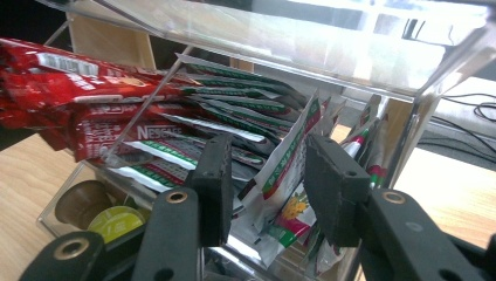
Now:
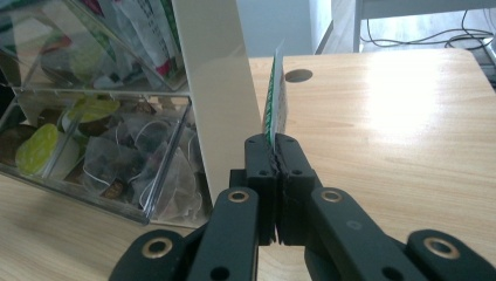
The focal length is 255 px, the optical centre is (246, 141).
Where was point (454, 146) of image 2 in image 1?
out of view
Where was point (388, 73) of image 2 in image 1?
[465, 196]
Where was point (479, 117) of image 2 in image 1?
out of view
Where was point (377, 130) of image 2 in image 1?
out of view
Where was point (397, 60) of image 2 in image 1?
[473, 179]
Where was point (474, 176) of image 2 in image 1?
out of view
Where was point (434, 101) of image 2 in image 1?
out of view
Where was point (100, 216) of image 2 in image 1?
out of view
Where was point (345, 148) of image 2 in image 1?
out of view
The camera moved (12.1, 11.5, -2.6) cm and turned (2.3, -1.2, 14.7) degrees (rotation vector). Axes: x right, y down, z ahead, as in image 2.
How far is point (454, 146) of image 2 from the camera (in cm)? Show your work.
Match in image 1: out of view, so can't triangulate
Estimated depth ≈ 25.2 cm
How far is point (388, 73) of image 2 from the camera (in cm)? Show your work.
Match in image 1: (465, 196)
Lens distortion: small
With the camera's turn undone = (465, 196) rotated by (-2.3, 1.2, -14.7) degrees = (484, 148)
Disparity in x = 484 − 388 = 96 px
Pixels from centre = 484 − 246 = 238 px
Depth = (focal length × move right − pixels from centre × move ahead) ÷ disparity = (255 × 12.1 − 238 × (-2.6)) ÷ 96 = (3085.5 − (-618.8)) ÷ 96 = 3704.3 ÷ 96 = 38.6 cm
